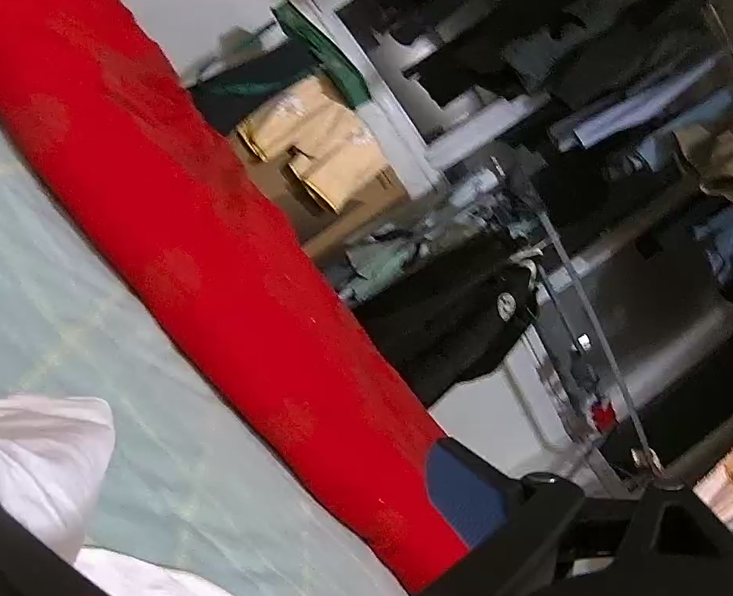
1. Find the real distance, not the image one, between the spot at [679, 403] and the spot at [70, 268].
A: 9.6 ft B: 15.7 ft C: 3.5 ft D: 5.8 ft
A
2. Please identify which of the spot at [405, 216] and the spot at [70, 268] is nearest the camera.
A: the spot at [70, 268] B: the spot at [405, 216]
A
3. Distance of the spot at [679, 403] from the lens?
A: 25.7 ft B: 44.4 ft C: 14.9 ft D: 8.6 ft
D
4. Need the camera-distance difference: the spot at [713, 477] minus the spot at [38, 123].
A: 7.6 ft B: 2.4 ft C: 13.6 ft D: 4.3 ft
D
5. Compared with the spot at [5, 365], is the spot at [562, 227] farther from the camera?
A: Yes B: No
A
